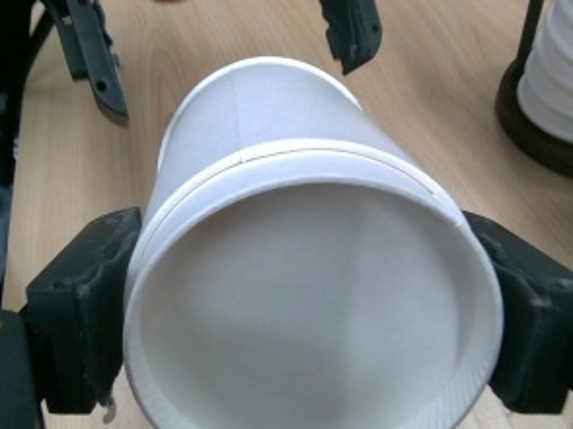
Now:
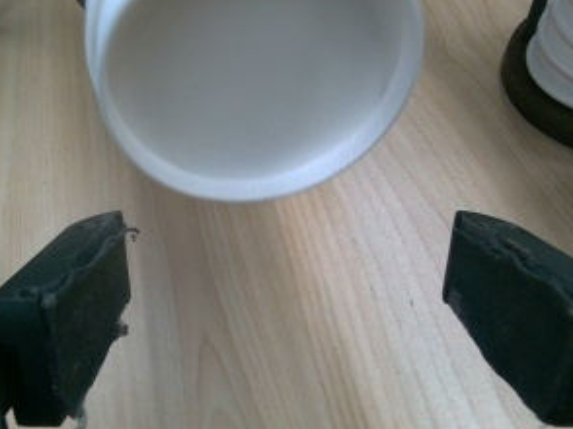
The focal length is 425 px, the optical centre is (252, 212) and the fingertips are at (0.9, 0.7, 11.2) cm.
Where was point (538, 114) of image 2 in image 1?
[532, 145]
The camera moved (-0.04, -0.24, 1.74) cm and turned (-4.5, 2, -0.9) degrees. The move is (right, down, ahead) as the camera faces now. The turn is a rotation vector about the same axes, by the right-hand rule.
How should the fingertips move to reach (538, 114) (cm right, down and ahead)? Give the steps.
Same point in image 1: (532, 145)
Lens distortion: small
With the camera's turn undone = (532, 145) rotated by (4.5, -2, 0.9) degrees = (516, 116)
Parallax in x = 516 - 538 = -22 px
Pixels from centre = 516 - 252 = 264 px
Depth = (focal length * move right - pixels from centre * move ahead) / parallax = (425 * (-0.04) - 264 * 1.74) / (-22) = (-17 - 459.36) / (-22) = -476.36 / (-22) = 21.7 cm
Right of the camera ~ 14.8 cm
Down from the camera ~ -5.0 cm
From the fingertips = (right, down, depth) - fingertips = (14.8, -5.0, 21.7) - (0.9, 0.7, 11.2) = (13.9, -5.7, 10.5) cm
Between the fingers? no
